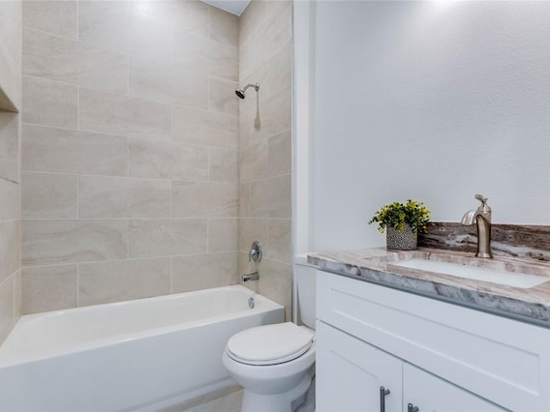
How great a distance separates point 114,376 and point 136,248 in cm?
88

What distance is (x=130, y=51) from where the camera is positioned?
206 centimetres

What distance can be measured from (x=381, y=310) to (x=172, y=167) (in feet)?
6.09

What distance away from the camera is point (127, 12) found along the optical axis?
2043 mm

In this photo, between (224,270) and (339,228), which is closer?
(339,228)

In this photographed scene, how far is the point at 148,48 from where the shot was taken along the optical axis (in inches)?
83.5

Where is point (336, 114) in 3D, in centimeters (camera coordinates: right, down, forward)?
(36, -53, 171)

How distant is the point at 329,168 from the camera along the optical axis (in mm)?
1740

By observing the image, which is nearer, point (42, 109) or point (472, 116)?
point (472, 116)

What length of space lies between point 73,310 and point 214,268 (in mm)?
951

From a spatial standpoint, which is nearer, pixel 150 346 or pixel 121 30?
pixel 150 346

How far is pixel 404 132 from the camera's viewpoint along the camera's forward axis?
1.35 metres

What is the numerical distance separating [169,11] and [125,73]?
611mm

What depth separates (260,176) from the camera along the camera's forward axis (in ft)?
7.15

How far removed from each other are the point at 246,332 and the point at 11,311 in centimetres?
121

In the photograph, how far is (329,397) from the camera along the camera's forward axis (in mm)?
950

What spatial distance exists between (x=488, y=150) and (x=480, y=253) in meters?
0.38

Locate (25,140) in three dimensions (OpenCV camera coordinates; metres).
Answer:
(-1.47, -0.39, 1.75)

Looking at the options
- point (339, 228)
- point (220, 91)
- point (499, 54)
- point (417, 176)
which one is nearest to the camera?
point (499, 54)

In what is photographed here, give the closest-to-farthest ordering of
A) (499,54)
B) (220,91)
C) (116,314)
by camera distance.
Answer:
(499,54) → (116,314) → (220,91)

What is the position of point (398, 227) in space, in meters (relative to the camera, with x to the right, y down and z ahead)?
(0.49, 0.09, 1.17)

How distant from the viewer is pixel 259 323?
1824 millimetres

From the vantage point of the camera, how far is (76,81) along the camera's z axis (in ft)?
6.20
